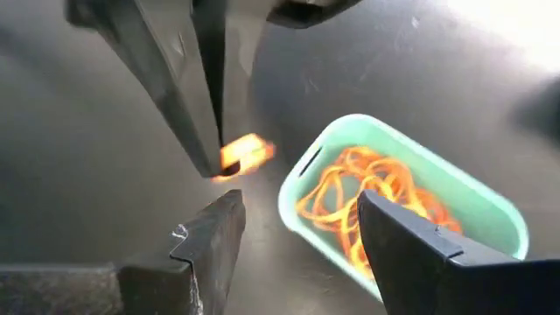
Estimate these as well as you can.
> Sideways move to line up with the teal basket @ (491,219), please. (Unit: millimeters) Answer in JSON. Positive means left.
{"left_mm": -142}
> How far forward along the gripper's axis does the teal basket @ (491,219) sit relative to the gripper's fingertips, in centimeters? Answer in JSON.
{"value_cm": 7.9}
